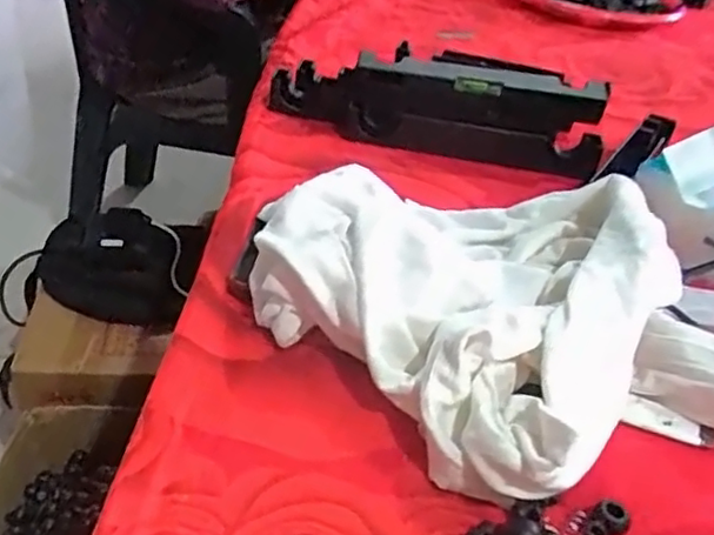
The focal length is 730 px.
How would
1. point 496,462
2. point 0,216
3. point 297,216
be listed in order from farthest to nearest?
point 0,216 > point 297,216 > point 496,462

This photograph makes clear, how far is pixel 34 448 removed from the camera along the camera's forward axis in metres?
0.77

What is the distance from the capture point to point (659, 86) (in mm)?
740

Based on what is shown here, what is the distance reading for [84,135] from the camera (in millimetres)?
1060

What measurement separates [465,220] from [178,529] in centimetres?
26.8

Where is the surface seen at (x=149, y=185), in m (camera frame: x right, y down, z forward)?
(-0.410, -0.163, 1.429)

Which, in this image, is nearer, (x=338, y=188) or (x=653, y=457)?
(x=653, y=457)

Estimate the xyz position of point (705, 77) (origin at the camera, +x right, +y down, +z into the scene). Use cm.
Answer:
(33.8, -18.5, 73.4)

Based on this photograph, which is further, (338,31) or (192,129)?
(192,129)

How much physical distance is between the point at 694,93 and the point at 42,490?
2.385 ft

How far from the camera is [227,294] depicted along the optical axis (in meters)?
0.40

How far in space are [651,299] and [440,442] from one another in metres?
0.14

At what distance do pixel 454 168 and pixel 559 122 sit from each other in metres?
0.10

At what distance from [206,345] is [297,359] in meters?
0.05

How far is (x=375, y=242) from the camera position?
380 mm

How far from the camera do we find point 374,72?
1.942ft

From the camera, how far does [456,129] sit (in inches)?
22.30

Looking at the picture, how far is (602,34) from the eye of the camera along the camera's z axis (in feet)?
2.70

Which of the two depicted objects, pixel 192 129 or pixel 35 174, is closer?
pixel 192 129

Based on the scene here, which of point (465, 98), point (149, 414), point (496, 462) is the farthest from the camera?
point (465, 98)

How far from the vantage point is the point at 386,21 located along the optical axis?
2.757ft

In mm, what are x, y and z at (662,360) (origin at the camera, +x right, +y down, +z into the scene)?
(152, 47, 372)

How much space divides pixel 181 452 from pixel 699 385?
0.24 meters
